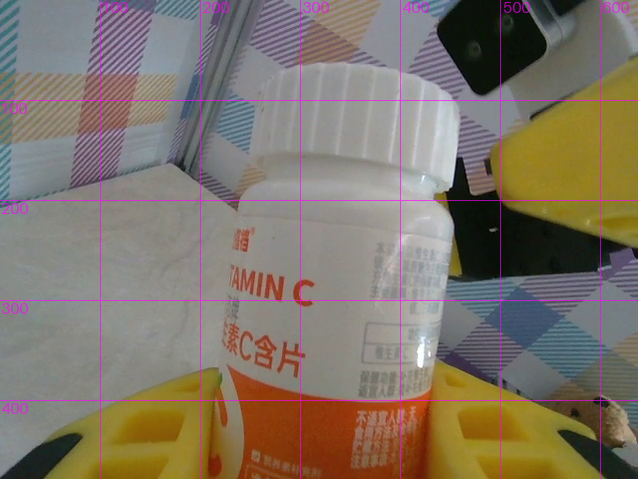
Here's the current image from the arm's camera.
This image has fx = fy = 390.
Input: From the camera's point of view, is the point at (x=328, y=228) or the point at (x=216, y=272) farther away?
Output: The point at (x=216, y=272).
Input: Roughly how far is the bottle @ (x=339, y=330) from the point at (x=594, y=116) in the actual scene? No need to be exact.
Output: 7 centimetres.
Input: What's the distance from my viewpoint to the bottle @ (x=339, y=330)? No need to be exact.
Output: 7 centimetres.
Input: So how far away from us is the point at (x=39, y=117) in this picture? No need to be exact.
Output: 47 centimetres.
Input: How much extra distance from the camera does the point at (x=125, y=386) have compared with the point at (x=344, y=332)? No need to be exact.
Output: 32 centimetres.
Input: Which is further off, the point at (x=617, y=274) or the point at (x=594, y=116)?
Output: The point at (x=617, y=274).
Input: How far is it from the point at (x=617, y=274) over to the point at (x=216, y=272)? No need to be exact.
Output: 61 centimetres.
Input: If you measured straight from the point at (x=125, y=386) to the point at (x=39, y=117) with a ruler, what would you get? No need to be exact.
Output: 34 centimetres.
